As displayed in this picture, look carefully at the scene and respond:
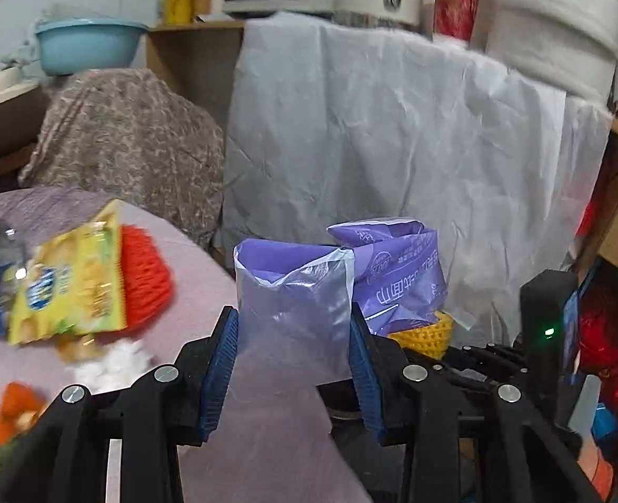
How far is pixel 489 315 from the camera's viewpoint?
449 mm

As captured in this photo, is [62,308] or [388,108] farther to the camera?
[388,108]

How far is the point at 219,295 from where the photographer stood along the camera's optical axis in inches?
10.39

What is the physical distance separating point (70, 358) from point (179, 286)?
0.119 m

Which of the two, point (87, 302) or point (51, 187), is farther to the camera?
point (51, 187)

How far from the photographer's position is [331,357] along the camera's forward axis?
0.109m

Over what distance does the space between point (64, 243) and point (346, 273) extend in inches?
9.08

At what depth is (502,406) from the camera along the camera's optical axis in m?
0.060

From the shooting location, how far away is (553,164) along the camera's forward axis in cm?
32.3

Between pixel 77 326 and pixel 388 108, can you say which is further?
pixel 388 108

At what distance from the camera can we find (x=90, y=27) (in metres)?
0.496

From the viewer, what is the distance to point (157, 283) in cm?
21.8

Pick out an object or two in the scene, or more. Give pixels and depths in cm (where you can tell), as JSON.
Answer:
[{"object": "round table", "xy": [270, 473], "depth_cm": 16.0}, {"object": "yellow snack bag", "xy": [75, 283], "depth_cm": 18.4}, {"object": "crumpled purple plastic bag", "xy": [301, 299], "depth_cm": 10.1}, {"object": "yellow net", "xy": [422, 333]}, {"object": "cloth-covered chair", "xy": [133, 146], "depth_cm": 69.3}, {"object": "red foam net", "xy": [146, 278]}]

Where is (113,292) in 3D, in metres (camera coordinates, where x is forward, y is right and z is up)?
(0.182, -0.126, -0.029)

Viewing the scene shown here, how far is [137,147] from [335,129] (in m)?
0.506

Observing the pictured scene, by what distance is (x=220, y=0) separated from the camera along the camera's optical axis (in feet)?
2.414

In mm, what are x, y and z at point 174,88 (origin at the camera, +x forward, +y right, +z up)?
(1114, -545, 659)

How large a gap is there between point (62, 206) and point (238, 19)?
77.2 centimetres
